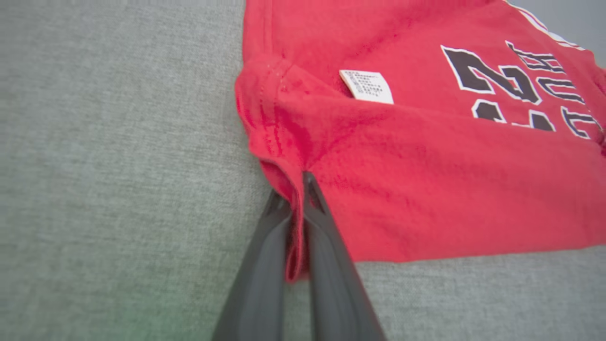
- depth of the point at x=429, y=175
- approximately 11.5 cm
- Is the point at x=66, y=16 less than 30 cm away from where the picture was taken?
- yes
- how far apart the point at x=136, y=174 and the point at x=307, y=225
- approximately 7.0 cm
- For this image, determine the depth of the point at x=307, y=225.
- approximately 7.6 cm
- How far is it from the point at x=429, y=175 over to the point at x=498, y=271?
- approximately 5.7 cm
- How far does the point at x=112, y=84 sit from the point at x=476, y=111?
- approximately 20.2 cm
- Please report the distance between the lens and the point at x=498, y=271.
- approximately 10.9 cm
